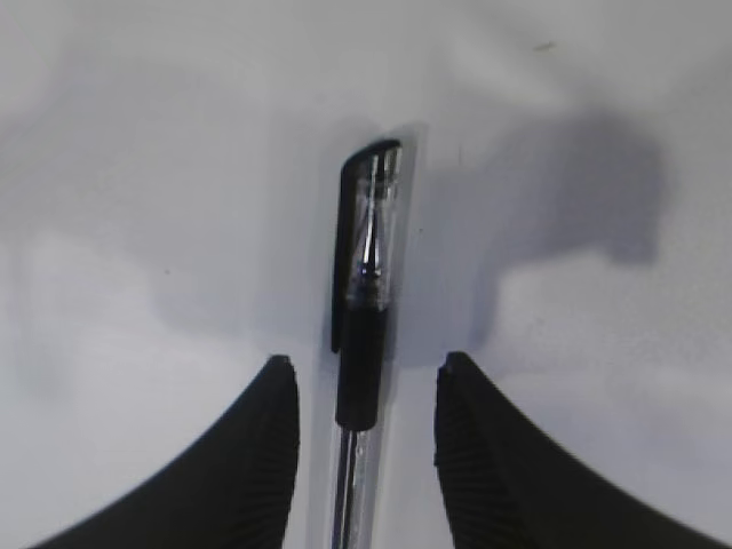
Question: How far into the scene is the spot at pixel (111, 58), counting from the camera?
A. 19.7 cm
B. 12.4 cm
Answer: B

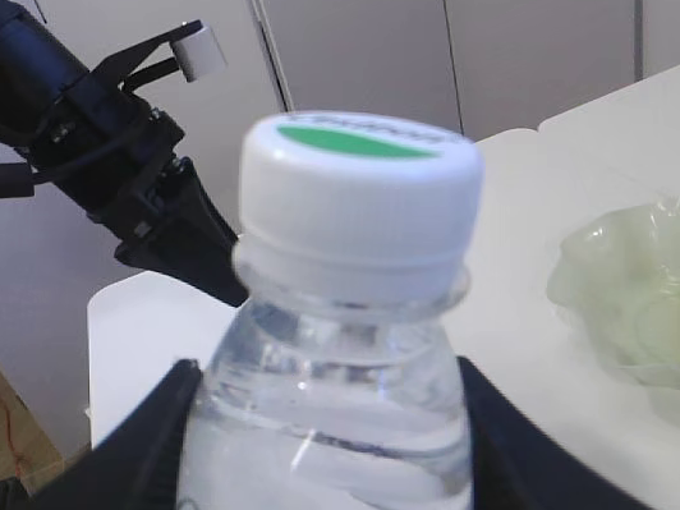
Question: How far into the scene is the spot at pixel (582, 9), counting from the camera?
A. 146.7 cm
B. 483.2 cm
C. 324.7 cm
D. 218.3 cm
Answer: A

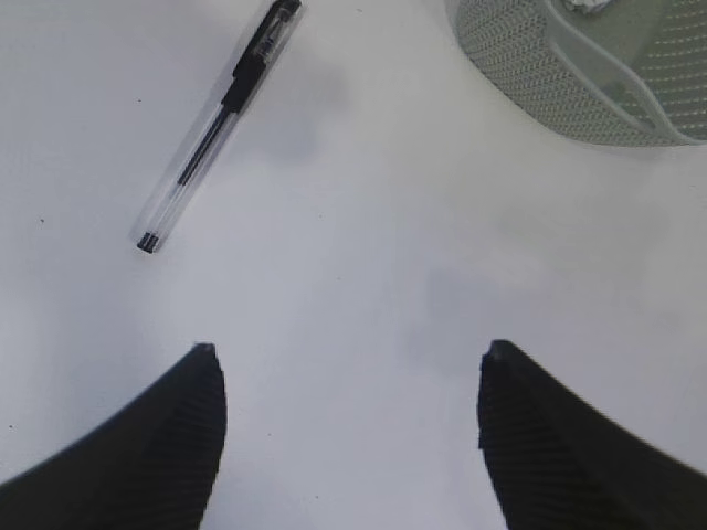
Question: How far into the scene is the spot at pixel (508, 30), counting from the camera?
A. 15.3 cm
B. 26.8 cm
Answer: B

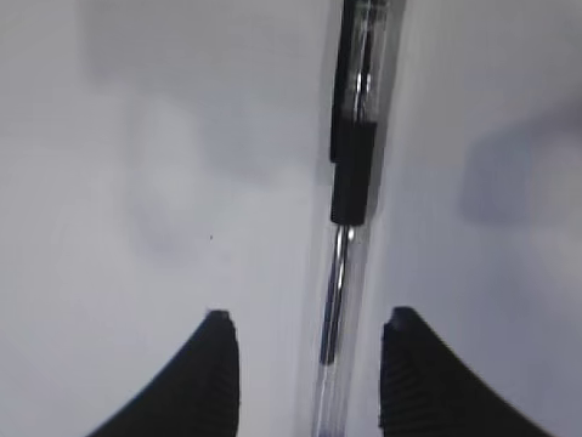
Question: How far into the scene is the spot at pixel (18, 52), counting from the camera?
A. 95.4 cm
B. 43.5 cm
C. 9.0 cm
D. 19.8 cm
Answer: D

